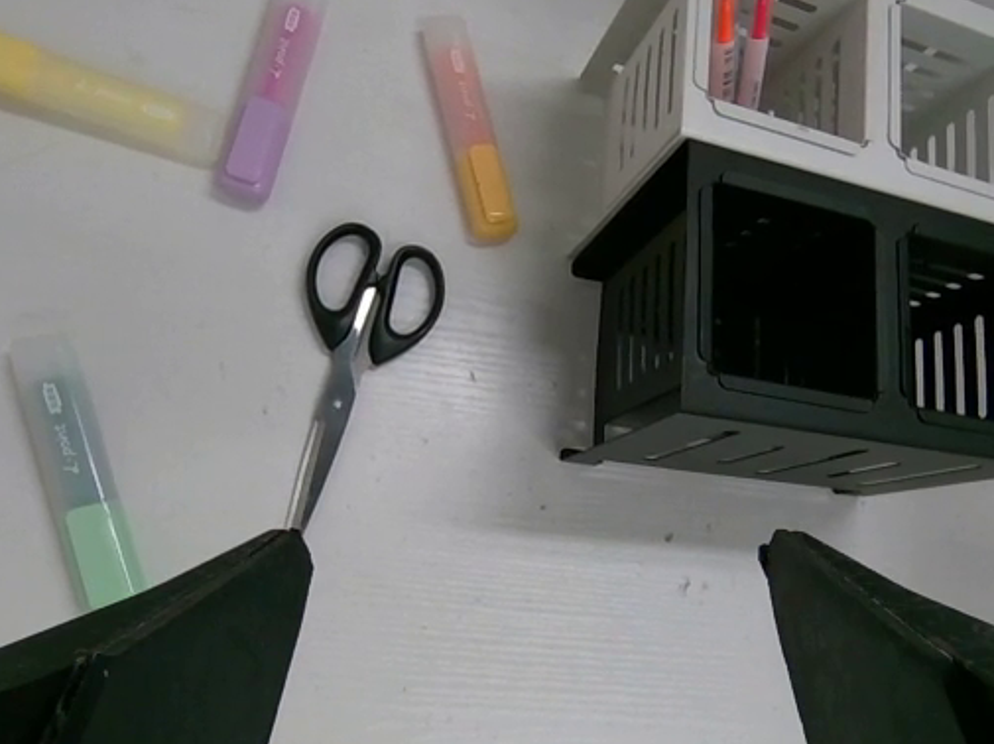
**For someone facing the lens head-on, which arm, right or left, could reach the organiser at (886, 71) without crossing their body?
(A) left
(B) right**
(A)

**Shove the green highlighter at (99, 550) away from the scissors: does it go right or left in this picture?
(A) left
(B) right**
(A)

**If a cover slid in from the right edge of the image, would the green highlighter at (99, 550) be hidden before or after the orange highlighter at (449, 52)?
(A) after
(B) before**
(A)

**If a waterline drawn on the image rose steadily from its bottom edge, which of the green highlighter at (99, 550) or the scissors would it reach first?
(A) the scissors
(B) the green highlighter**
(B)

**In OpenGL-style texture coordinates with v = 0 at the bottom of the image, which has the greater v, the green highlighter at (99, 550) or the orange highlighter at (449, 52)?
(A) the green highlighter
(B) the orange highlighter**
(B)

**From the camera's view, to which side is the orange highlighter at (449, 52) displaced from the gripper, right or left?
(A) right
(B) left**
(B)

